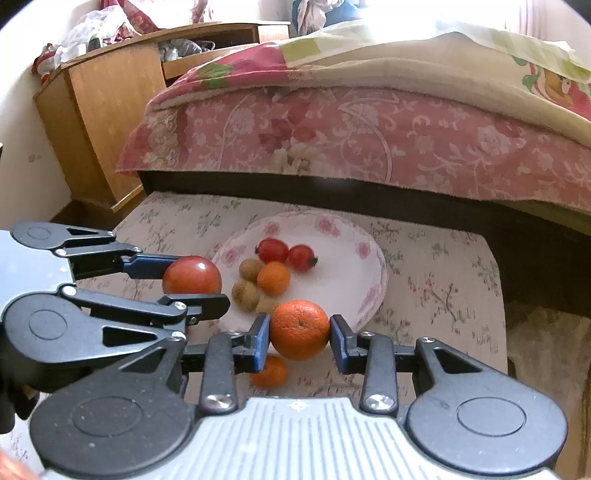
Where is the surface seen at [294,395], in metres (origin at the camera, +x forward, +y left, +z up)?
(0.216, 0.003, -0.120)

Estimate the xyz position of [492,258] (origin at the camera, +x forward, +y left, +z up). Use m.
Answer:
(0.280, -0.242, -0.003)

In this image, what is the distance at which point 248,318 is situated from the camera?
0.859ft

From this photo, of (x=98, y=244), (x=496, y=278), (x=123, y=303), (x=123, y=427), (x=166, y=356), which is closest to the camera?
(x=123, y=427)

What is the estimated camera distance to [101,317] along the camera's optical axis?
103mm

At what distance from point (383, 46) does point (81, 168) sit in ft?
3.276

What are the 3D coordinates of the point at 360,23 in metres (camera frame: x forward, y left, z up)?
(0.276, -0.088, 0.328)

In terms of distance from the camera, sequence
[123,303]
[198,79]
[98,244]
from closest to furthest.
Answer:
[123,303] → [98,244] → [198,79]

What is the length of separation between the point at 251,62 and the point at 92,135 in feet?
2.072

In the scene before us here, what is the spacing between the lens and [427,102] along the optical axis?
26.1 centimetres

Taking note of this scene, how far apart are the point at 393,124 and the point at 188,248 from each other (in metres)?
0.310

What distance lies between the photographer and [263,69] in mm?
292

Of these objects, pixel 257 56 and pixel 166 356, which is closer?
pixel 166 356

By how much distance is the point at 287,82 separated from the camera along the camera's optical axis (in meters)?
0.290

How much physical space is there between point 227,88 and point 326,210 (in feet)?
0.746

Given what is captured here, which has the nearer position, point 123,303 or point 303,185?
point 123,303

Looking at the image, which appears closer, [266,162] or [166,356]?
[166,356]

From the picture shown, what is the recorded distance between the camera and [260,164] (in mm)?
370

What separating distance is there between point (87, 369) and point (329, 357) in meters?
0.201

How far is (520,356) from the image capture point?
37.0 centimetres

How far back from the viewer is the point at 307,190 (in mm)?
372

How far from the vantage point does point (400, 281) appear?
28.4cm

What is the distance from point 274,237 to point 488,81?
1.082 feet
